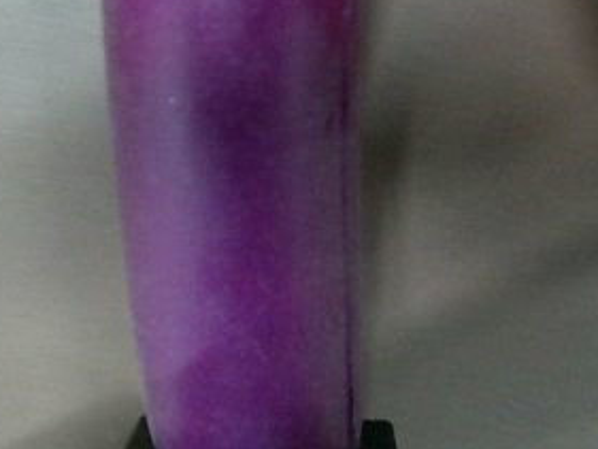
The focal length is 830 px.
* **dist the surface at x=447, y=128 to the surface at x=467, y=152 (cm):** 0.6
* **range to the surface at x=537, y=379 (cm):** 15.9
* **range to the surface at x=71, y=279 (cm):** 15.7
* **camera depth of the surface at x=445, y=143 (cm):** 14.7
* **the surface at x=113, y=194 depth (from camera) (cm):** 15.4
* **the surface at x=71, y=173 camera depth (cm):** 15.2
* **Euclidean the surface at x=445, y=143–the surface at x=71, y=173 (cm):** 6.9
